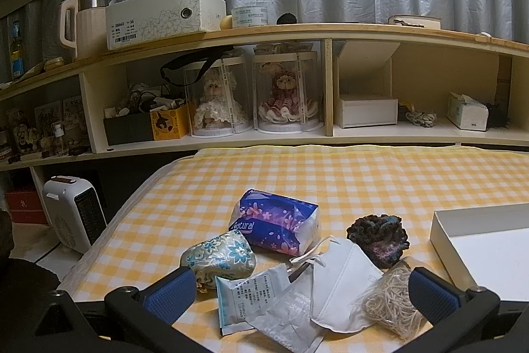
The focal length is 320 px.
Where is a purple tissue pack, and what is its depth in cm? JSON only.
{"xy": [275, 227], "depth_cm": 44.7}
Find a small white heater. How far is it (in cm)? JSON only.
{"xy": [73, 214], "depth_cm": 69.1}
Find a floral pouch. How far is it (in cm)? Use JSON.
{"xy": [221, 254], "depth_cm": 38.2}
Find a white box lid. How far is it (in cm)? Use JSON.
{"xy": [519, 260], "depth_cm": 40.9}
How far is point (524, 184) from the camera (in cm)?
60.8
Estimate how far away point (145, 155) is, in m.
0.84
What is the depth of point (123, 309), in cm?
7.8
